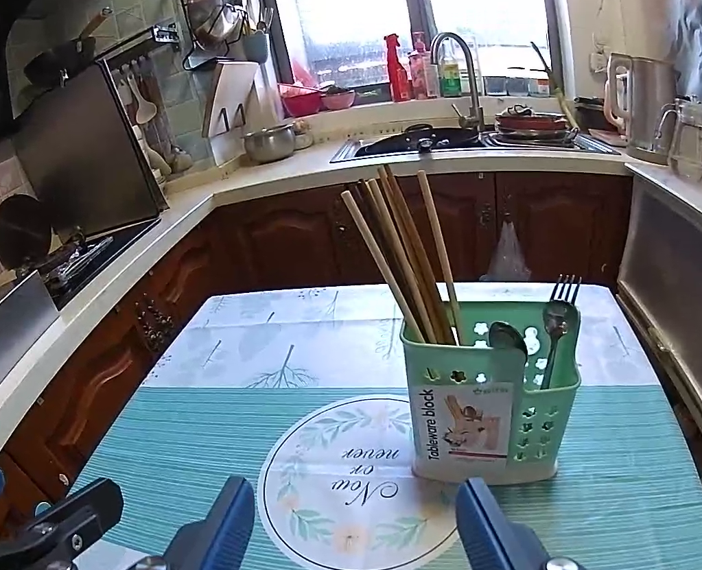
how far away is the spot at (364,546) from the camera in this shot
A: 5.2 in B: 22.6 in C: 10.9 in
C: 10.9 in

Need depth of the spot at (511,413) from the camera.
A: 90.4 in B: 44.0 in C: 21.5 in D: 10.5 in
D: 10.5 in

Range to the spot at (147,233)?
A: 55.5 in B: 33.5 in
B: 33.5 in

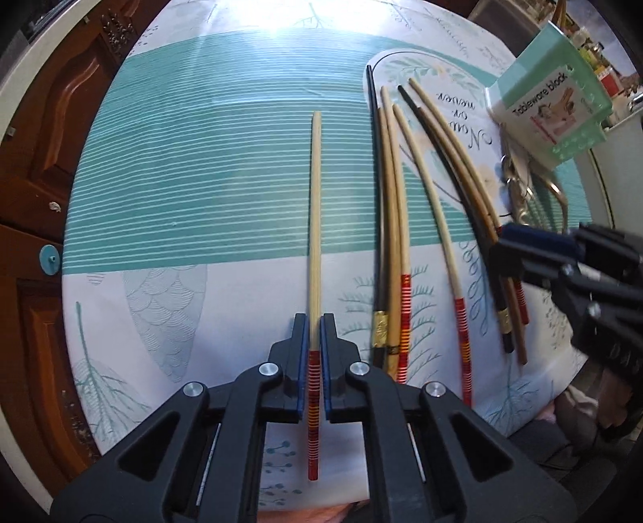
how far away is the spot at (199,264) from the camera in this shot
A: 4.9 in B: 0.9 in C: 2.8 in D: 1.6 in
A: 4.9 in

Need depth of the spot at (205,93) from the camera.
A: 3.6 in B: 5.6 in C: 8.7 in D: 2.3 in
B: 5.6 in

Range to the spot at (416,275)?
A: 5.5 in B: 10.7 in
A: 5.5 in

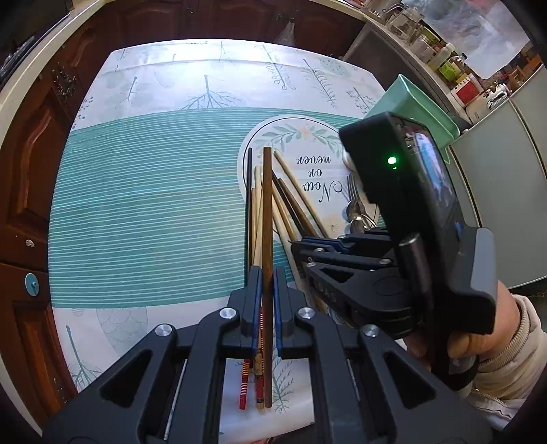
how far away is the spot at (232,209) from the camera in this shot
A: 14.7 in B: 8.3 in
B: 8.3 in

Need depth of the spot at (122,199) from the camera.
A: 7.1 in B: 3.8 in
A: 7.1 in

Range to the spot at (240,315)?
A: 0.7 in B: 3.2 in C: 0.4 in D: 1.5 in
B: 3.2 in

